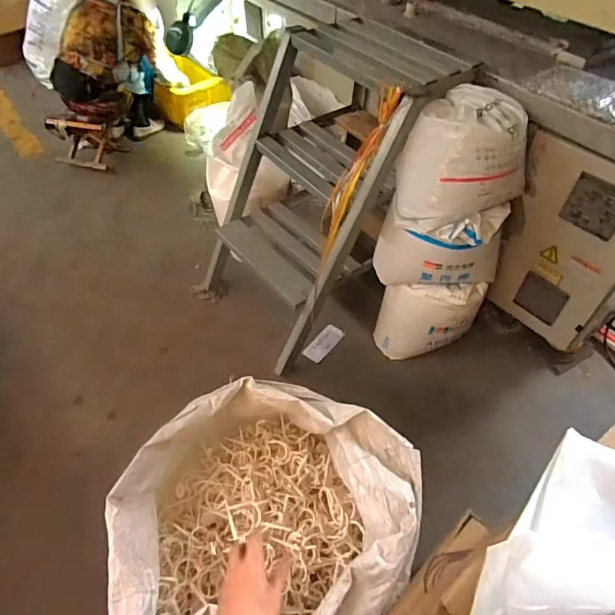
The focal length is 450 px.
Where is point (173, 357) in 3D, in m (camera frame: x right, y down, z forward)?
(-0.476, 0.180, 1.607)

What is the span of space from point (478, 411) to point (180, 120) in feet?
6.24

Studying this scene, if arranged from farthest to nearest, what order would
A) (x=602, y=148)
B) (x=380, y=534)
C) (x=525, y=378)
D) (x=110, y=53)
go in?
(x=525, y=378) > (x=110, y=53) > (x=602, y=148) > (x=380, y=534)

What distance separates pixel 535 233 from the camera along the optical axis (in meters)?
1.54

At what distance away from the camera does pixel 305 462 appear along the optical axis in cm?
122.2

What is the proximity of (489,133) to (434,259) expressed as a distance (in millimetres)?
444

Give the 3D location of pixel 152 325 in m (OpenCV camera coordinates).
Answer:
(-0.691, 0.082, 2.018)

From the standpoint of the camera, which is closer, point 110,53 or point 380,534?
point 380,534

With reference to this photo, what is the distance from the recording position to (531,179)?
4.533 ft

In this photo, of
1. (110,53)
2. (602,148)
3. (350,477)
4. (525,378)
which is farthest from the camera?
(525,378)

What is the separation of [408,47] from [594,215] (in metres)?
0.75

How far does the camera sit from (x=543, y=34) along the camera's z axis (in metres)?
1.34

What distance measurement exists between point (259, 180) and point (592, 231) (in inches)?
45.53

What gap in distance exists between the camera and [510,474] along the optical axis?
1884mm

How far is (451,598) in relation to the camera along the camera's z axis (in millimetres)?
562

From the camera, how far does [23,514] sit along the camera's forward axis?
4.378ft

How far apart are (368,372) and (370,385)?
5.3cm

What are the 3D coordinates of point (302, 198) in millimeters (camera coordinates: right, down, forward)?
(-20, -468, 1933)

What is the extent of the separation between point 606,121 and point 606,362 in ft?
4.66

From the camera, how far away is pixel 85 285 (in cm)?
190.1

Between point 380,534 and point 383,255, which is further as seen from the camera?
point 383,255

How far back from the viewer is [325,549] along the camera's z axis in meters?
1.09
